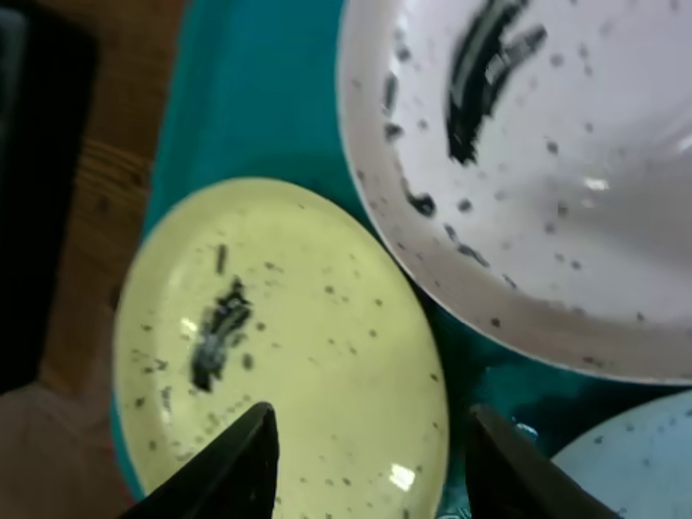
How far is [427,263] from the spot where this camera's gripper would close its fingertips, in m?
0.090

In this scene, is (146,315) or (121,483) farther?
(121,483)

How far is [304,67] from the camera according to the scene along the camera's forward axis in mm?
223

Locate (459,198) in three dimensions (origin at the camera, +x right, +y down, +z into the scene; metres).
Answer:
(0.043, -0.023, 0.174)

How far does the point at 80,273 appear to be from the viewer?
324 mm

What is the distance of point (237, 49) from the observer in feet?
0.798

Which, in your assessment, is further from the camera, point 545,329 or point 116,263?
point 116,263

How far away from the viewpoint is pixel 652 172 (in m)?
0.147

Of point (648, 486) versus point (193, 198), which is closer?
point (648, 486)

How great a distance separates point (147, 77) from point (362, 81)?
0.176 m

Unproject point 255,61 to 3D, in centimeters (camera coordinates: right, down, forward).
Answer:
(-4.5, -10.1, 23.8)

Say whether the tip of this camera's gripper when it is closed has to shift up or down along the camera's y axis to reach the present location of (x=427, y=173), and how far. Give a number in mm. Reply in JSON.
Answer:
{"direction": "up", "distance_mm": 67}

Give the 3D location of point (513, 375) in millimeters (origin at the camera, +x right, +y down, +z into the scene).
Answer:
(63, 43, 171)

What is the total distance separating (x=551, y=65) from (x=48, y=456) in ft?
1.304

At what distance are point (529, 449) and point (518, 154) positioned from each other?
11.9 cm

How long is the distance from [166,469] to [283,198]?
165 mm

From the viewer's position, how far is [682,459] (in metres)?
0.141

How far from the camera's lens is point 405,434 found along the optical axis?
0.192m

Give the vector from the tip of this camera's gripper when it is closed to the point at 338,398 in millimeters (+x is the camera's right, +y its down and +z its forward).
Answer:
(-8, 28, 116)

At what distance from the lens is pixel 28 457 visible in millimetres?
358

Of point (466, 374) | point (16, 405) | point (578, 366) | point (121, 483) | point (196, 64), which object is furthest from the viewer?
point (16, 405)

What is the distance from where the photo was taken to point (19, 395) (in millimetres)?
364

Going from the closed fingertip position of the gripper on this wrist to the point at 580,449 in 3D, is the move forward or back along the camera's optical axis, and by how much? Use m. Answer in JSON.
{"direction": "forward", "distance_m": 0.056}

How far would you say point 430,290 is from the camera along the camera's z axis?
6.64 inches

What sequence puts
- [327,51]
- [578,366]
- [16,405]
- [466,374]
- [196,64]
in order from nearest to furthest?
[578,366]
[466,374]
[327,51]
[196,64]
[16,405]

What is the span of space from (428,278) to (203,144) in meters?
0.151

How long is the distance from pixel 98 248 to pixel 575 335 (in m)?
0.289
